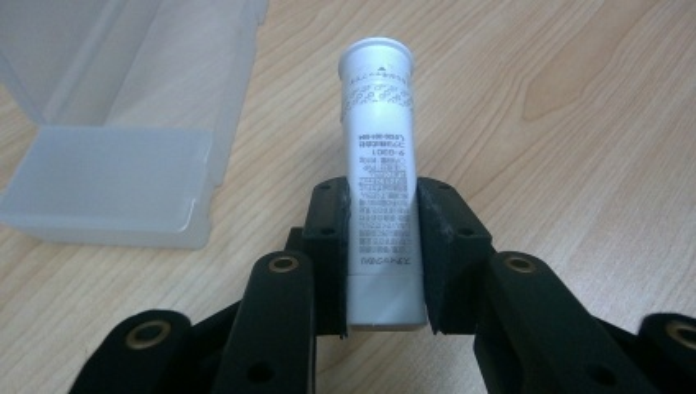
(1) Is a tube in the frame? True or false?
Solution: True
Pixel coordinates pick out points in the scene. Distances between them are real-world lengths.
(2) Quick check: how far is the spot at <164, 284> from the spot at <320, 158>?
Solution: Approx. 8.2cm
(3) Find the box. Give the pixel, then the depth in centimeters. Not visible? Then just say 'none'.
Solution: <115, 130>, 14.1cm
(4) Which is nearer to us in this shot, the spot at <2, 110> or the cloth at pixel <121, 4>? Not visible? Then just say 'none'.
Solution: none
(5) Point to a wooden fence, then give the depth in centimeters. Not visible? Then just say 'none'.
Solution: none
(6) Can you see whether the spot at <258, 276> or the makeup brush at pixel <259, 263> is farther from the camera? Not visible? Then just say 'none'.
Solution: none
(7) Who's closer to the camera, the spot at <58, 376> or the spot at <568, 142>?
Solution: The spot at <58, 376>
